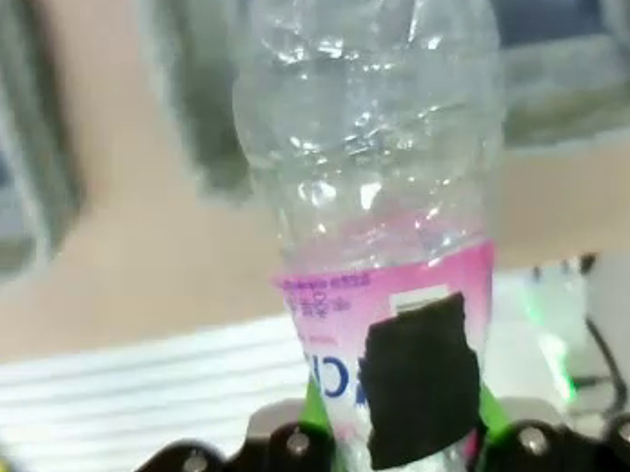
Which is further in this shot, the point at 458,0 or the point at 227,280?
the point at 227,280

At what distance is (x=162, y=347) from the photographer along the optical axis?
65.0cm

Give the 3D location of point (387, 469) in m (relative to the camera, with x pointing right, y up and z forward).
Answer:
(0.012, -0.040, 0.110)

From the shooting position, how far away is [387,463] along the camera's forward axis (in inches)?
4.29

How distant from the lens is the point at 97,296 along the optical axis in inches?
17.92

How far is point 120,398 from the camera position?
0.683 meters

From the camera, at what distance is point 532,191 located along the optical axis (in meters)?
0.423

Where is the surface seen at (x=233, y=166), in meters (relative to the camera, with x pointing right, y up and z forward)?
(-0.043, 0.036, 0.345)

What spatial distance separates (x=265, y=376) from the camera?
26.51 inches

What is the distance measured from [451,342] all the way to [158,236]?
352 millimetres

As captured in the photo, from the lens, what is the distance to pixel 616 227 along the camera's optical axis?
43.7cm

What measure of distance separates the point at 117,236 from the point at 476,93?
0.365m

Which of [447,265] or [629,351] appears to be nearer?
[447,265]

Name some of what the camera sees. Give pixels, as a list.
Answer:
- clear plastic bottle [378,200]

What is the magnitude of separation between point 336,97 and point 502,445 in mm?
64

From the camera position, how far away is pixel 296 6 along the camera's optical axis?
0.102 m

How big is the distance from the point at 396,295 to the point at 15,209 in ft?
1.247

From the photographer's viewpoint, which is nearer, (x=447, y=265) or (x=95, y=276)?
(x=447, y=265)
